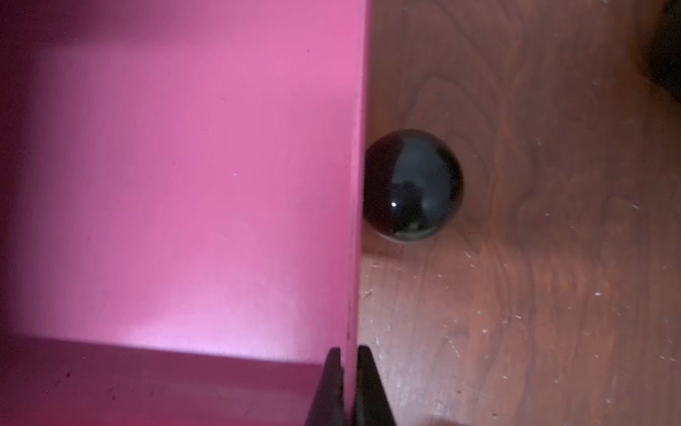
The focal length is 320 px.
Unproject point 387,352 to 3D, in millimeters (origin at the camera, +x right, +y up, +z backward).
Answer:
(25, -69, -175)

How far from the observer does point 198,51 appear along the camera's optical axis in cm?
12.8

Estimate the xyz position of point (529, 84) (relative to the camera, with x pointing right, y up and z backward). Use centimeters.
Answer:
(9.7, 6.2, -15.4)

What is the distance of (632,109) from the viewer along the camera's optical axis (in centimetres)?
14.5

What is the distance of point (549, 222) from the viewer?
0.513ft

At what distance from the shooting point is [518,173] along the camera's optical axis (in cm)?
15.7

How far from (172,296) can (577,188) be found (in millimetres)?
190

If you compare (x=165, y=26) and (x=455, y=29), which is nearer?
(x=165, y=26)

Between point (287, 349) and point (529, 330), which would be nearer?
point (287, 349)

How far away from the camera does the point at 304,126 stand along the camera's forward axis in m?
0.128

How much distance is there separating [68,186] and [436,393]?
0.193 m

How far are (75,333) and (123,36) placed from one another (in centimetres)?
11.3

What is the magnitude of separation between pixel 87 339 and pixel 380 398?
0.123m

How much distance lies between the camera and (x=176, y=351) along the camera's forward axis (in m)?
0.129

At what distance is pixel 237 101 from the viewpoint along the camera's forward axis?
128 mm

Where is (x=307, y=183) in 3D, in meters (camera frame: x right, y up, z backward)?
(-0.013, 0.012, -0.128)

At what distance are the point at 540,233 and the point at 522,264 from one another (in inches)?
0.67

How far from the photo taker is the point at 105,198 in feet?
0.430

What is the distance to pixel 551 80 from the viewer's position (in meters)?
0.152

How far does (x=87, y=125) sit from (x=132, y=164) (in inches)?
0.95

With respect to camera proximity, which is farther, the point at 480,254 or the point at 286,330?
the point at 480,254
